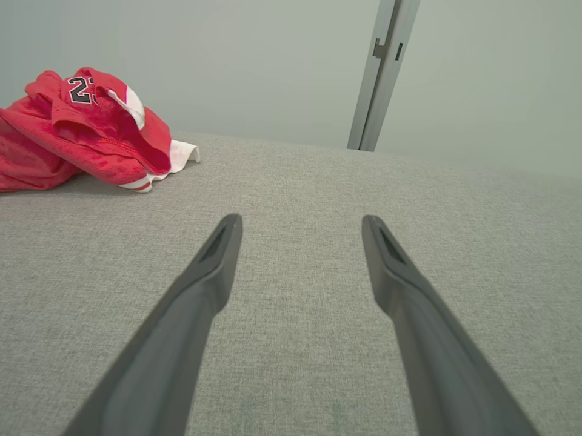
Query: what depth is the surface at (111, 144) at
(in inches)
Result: The surface at (111, 144) sits about 11.1 in away.
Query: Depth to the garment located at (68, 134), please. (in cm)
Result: 25.7 cm, roughly.
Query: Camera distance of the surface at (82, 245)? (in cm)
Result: Maybe 23.2 cm.
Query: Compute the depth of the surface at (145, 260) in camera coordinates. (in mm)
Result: Depth: 228 mm.
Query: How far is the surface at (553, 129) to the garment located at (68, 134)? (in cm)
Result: Somewhere around 102.5 cm.
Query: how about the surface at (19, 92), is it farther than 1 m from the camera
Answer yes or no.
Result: no
